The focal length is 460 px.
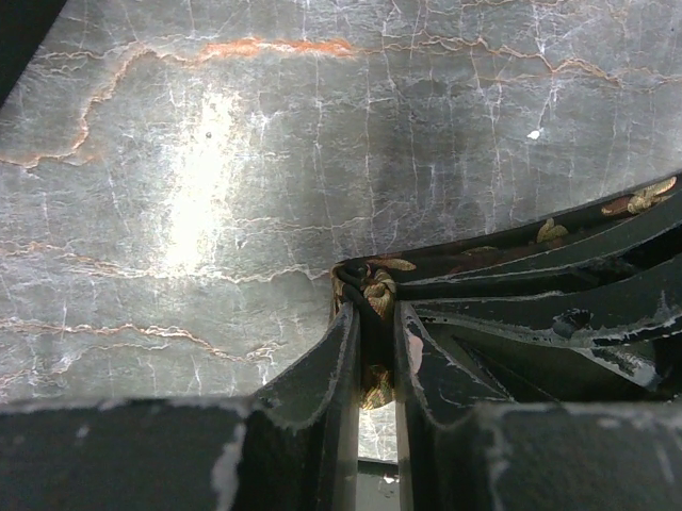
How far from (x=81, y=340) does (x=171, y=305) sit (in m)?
0.036

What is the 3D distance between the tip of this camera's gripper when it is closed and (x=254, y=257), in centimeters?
6.1

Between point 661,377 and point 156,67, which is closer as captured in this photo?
point 661,377

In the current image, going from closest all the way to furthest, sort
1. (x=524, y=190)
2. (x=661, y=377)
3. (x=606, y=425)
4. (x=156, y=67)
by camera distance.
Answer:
(x=606, y=425) < (x=661, y=377) < (x=156, y=67) < (x=524, y=190)

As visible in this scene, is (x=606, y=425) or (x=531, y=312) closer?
(x=606, y=425)

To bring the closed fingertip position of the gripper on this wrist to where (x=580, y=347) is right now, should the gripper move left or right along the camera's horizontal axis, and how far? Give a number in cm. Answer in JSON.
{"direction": "right", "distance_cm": 4.0}

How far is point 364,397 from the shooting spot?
0.145 metres

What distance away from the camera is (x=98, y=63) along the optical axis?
0.163m

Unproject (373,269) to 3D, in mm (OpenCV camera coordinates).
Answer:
(13, 6, 178)

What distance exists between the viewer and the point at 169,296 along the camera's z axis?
0.186 metres

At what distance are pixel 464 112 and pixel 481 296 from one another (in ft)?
0.253

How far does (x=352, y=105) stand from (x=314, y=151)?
0.022 metres

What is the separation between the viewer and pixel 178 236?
18.0 centimetres

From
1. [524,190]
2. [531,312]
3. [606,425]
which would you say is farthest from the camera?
[524,190]

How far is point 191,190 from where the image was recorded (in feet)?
0.578

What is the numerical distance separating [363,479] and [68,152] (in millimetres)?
182

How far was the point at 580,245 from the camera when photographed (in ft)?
0.414

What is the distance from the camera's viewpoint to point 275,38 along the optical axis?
16.6 centimetres

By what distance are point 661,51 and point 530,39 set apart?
0.196 ft

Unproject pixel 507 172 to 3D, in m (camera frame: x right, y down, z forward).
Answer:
(0.069, -0.034, 0.186)

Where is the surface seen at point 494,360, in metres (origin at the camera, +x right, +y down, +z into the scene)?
(0.045, 0.030, 0.129)

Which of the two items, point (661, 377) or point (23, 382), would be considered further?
point (23, 382)

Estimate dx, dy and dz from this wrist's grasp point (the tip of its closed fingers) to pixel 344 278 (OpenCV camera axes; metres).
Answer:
(-0.010, -0.010, 0.026)

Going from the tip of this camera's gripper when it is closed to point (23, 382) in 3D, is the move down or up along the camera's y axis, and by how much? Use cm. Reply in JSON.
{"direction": "down", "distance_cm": 3.0}

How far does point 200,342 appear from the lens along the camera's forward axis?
191mm

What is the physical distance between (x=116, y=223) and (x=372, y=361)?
107 millimetres

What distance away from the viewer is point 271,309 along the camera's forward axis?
7.51 inches
